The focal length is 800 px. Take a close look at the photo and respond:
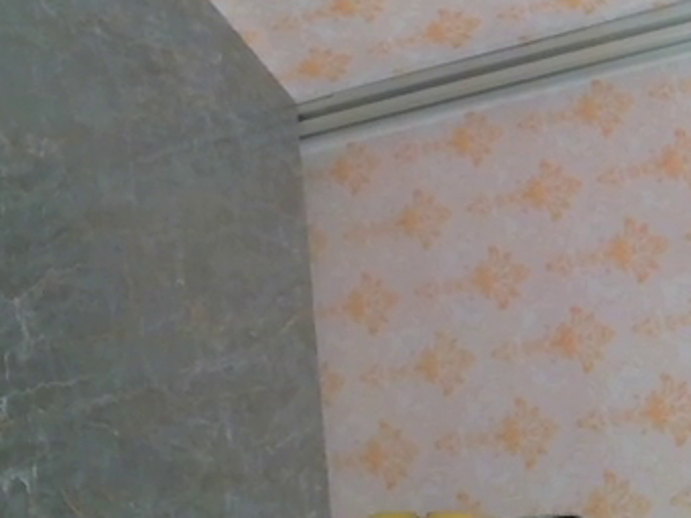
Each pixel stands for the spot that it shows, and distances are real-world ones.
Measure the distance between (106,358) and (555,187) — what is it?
1.506 ft

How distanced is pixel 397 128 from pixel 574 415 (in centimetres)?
32.7

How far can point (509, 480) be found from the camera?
0.663 meters

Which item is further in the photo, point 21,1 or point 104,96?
point 104,96

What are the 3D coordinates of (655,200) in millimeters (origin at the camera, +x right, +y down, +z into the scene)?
(275, -52, 688)

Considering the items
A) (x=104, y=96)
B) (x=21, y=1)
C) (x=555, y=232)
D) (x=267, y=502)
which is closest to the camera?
(x=21, y=1)

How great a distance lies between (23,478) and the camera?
1.109 feet

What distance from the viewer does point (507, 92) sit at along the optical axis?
759 millimetres

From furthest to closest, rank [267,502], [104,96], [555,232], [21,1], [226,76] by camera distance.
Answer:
[555,232] > [226,76] > [267,502] > [104,96] > [21,1]

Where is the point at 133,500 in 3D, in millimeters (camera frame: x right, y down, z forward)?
(-104, 119, 403)

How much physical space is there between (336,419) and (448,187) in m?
0.241

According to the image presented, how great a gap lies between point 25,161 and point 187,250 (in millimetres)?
144

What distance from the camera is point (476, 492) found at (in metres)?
0.670

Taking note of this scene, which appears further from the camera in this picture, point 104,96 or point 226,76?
point 226,76

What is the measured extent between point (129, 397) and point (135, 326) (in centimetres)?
3.9

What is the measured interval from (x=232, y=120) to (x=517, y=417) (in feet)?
1.117

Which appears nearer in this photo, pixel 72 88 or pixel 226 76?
pixel 72 88

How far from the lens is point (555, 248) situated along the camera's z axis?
70.8cm

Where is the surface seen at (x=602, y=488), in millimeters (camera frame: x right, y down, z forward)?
(210, 188, 636)

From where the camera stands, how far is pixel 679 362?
2.108 feet

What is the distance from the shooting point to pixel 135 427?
0.417m

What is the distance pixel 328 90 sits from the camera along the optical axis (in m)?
0.798

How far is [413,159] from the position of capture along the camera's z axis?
78.2cm
